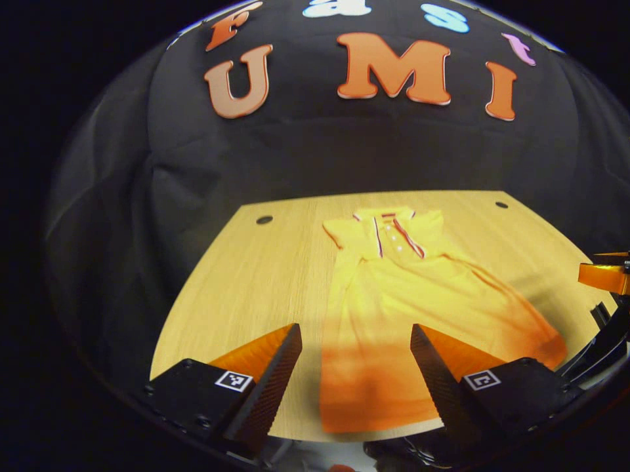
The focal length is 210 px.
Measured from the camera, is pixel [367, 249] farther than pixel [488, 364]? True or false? True.
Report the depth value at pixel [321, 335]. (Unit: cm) ~29.6 cm.
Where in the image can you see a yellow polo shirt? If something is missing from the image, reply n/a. [394, 308]
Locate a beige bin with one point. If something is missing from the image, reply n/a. n/a
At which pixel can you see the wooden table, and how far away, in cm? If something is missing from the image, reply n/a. [250, 275], 44.5 cm
